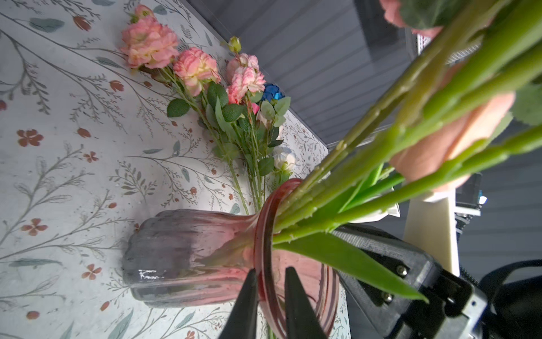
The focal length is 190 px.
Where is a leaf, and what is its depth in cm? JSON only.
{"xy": [46, 25], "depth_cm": 20.9}
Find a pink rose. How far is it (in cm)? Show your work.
Location: (194, 67)
Endpoints: (180, 78), (214, 59)
Size in pixels = sqrt((214 - 180)**2 + (78 - 59)**2) = 39 px
Physical size ~ 6.1 cm
Distance = focal length * physical size / size in pixels = 190 * 6.1 / 39 = 29.7 cm
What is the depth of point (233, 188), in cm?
37.3
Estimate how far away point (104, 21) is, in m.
0.256
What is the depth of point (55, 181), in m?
0.189
